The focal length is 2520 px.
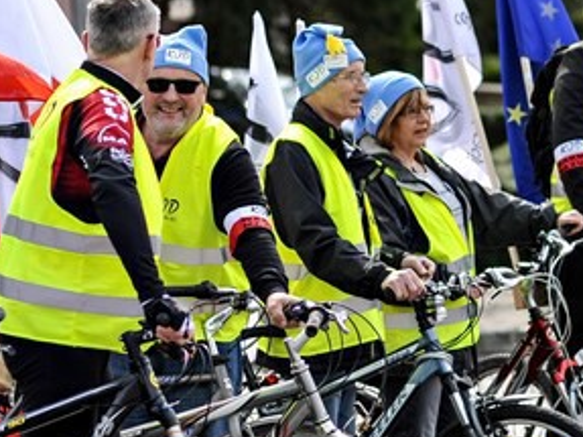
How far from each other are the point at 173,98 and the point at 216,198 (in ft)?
1.10

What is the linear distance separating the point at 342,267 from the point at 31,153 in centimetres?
126

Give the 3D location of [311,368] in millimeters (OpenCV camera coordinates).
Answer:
(63, 473, 7931)

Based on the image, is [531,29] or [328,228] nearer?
[328,228]

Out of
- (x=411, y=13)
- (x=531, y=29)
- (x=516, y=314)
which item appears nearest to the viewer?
(x=531, y=29)

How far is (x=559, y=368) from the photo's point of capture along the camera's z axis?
836 cm

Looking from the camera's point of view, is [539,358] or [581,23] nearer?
[539,358]

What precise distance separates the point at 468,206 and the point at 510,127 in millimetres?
2011

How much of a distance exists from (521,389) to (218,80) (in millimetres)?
11912

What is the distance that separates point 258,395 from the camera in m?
7.01

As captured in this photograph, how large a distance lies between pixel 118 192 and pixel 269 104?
401 centimetres

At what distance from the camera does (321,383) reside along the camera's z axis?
782 cm

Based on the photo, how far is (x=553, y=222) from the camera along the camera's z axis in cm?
867

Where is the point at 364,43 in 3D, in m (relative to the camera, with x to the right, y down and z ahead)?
(0.93, -2.22, 32.16)

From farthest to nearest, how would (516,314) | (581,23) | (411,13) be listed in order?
(581,23) > (411,13) > (516,314)

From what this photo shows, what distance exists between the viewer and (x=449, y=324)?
827 centimetres

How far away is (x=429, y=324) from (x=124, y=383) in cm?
138

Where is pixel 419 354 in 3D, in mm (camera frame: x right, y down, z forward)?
(393, 418, 7732)

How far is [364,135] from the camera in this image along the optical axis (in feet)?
27.1

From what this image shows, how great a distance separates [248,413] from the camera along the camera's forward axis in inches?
281

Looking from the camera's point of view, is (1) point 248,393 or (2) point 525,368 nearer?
(1) point 248,393

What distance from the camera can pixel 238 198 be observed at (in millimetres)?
7387

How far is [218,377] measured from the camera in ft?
23.1
